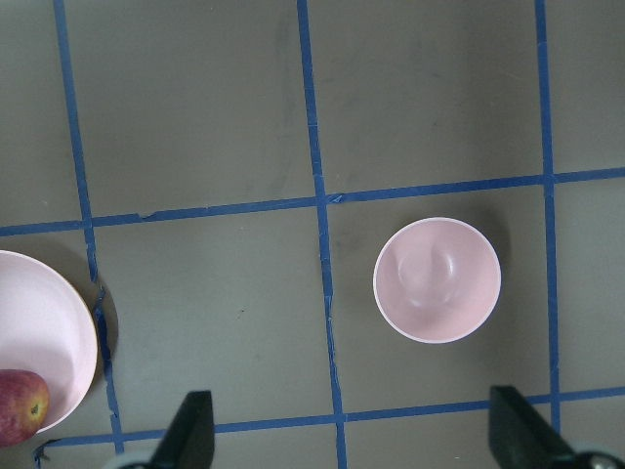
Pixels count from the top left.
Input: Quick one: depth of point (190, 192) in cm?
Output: 46.0 centimeters
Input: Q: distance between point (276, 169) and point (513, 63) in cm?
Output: 25.6 centimeters
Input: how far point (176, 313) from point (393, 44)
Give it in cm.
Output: 34.9 centimeters
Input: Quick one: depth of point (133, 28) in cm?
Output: 44.3 centimeters
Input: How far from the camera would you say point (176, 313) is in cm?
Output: 47.3 centimeters
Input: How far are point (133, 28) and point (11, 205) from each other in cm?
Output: 21.8 centimeters
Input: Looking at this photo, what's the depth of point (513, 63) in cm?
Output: 44.7 centimeters
